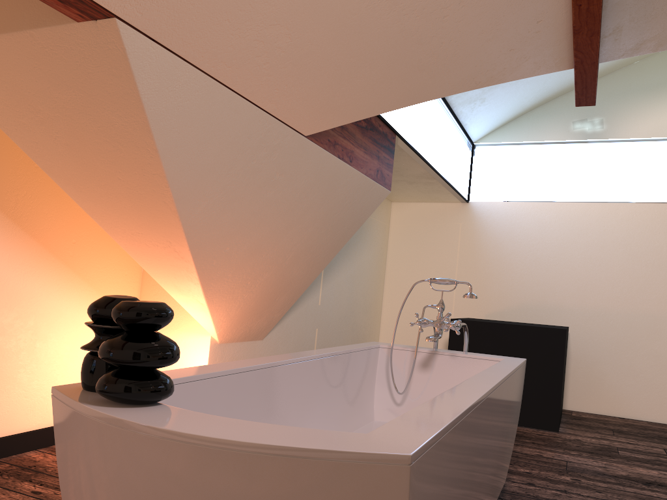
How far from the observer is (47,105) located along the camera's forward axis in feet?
6.07

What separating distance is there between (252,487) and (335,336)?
4033mm

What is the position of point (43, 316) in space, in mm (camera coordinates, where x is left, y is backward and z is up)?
(1455, -2900, -219)

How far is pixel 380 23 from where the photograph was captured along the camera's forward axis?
6.34ft

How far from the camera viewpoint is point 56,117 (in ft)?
6.21

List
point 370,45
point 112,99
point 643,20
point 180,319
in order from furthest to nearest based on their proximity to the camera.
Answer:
1. point 180,319
2. point 643,20
3. point 370,45
4. point 112,99

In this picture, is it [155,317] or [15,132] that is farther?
[15,132]

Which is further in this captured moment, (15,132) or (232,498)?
(15,132)

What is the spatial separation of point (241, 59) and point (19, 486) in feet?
6.43

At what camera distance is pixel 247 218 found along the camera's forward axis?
2589 mm

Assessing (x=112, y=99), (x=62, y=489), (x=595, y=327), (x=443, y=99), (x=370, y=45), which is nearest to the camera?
(x=62, y=489)

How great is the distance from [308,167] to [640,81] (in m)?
4.15

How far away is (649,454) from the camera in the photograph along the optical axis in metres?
3.83

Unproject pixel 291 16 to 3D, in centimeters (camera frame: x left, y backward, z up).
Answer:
(13, -174, 77)

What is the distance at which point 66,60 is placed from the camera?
1652 millimetres

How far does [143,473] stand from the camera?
1.01m

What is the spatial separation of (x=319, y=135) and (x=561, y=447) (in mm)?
2683

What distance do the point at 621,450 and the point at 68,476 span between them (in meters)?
3.73

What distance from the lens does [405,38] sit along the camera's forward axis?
2.07 metres

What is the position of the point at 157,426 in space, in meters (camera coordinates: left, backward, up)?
(0.30, -0.98, -0.26)

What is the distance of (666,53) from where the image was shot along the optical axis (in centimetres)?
524

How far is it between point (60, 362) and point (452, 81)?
2396mm

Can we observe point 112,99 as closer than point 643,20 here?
Yes
